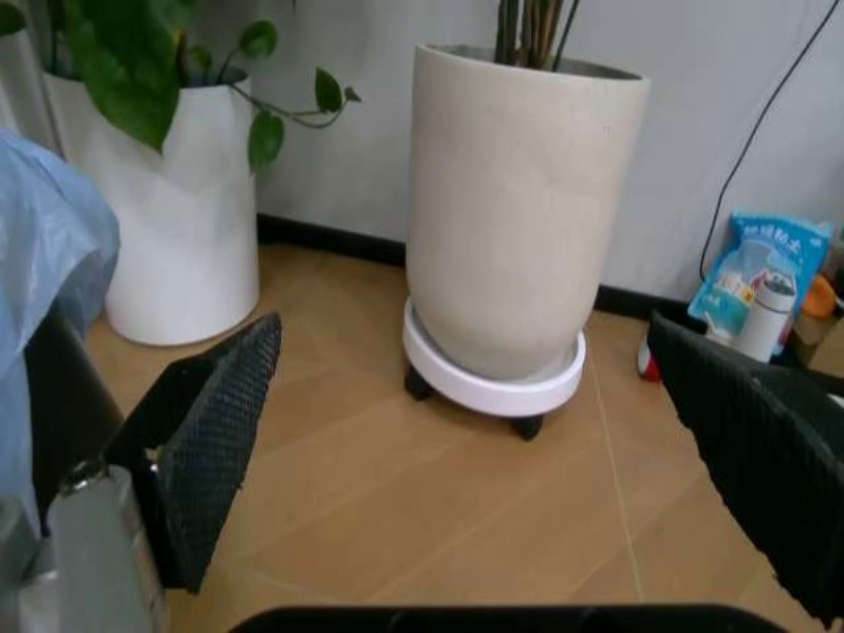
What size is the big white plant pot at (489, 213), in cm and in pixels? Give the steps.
Physical size ≈ 34.8 cm
Edges: (410, 204), (610, 229)
Size in the image = √((610 − 410)² + (229 − 204)²) = 202 px
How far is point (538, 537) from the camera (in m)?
0.704
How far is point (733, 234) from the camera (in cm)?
107.6
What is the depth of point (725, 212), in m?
1.106
